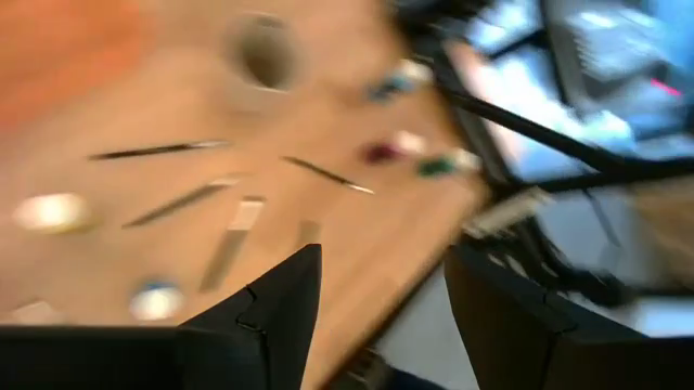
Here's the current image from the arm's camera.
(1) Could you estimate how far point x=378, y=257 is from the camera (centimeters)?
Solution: About 55.5 cm
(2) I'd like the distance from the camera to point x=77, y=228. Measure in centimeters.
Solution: About 36.2 cm
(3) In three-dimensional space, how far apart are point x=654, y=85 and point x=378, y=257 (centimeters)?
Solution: About 102.9 cm
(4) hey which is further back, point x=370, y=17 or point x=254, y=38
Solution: Point x=370, y=17
